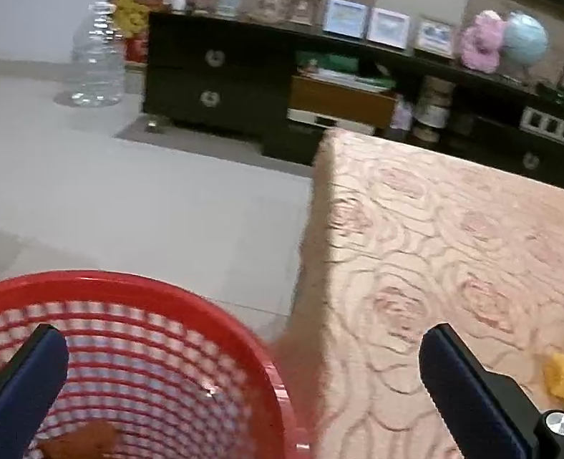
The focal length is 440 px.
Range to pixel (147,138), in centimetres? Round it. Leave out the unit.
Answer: 147
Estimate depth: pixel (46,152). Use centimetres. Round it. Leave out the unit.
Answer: 128
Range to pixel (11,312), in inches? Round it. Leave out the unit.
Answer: 9
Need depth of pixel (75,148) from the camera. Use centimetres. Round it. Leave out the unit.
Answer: 134
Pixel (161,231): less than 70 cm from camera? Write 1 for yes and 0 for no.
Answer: 0
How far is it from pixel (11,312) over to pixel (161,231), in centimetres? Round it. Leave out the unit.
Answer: 85
